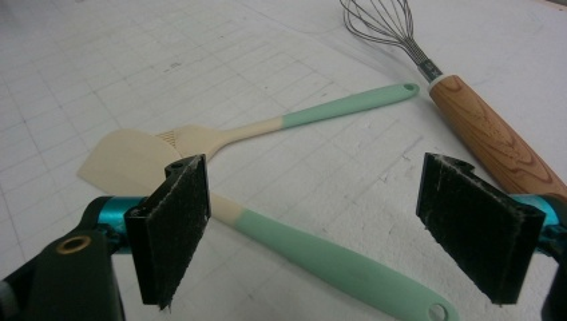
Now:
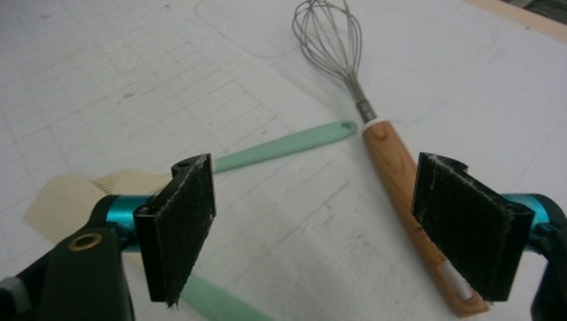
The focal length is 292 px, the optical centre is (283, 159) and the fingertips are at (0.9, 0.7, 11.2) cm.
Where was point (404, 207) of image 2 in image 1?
[493, 152]
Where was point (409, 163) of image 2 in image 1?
[491, 111]
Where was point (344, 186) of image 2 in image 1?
[418, 140]
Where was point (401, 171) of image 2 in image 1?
[484, 117]
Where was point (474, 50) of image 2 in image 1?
[515, 26]
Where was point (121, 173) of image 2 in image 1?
[182, 129]
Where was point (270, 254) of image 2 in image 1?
[356, 203]
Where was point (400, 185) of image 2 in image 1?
[484, 130]
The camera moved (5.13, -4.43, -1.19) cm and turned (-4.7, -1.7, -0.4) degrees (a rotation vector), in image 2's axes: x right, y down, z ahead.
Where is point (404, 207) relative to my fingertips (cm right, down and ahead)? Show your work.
In image 1: (493, 152)
Lens distortion: small
With the camera's turn undone = (493, 152) rotated by (4.7, 1.7, 0.4) degrees = (508, 129)
Shift in x = 508 - 404 = 104 px
Pixels from centre = 508 - 283 = 225 px
Depth = (focal length * move right - pixels from centre * move ahead) / shift = (292 * 5.13 - 225 * (-1.19)) / 104 = (1497.96 - (-267.75)) / 104 = 1765.71 / 104 = 17.0 cm
Right of the camera = (x - centre x) * depth / focal length = (404 - 283) * 17.0 / 292 = 7.0 cm
Down from the camera = (y - centre y) * depth / focal length = (207 - 159) * 17.0 / 292 = 2.8 cm
Offset = (right, down, depth) - fingertips = (7.0, 2.8, 17.0) - (0.9, 0.7, 11.2) = (6.1, 2.1, 5.8) cm
Would closing now pinch that exact spot? no
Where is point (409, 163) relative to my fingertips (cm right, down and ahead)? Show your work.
In image 1: (491, 111)
Lens distortion: small
With the camera's turn undone = (491, 111) rotated by (4.7, 1.7, 0.4) degrees = (509, 86)
Shift in x = 509 - 409 = 100 px
Pixels from centre = 509 - 283 = 226 px
Depth = (focal length * move right - pixels from centre * move ahead) / shift = (292 * 5.13 - 226 * (-1.19)) / 100 = (1497.96 - (-268.94)) / 100 = 1766.9 / 100 = 17.7 cm
Right of the camera = (x - centre x) * depth / focal length = (409 - 283) * 17.7 / 292 = 7.6 cm
Down from the camera = (y - centre y) * depth / focal length = (163 - 159) * 17.7 / 292 = 0.2 cm
Offset = (right, down, depth) - fingertips = (7.6, 0.2, 17.7) - (0.9, 0.7, 11.2) = (6.7, -0.5, 6.5) cm
Would closing now pinch that exact spot? no
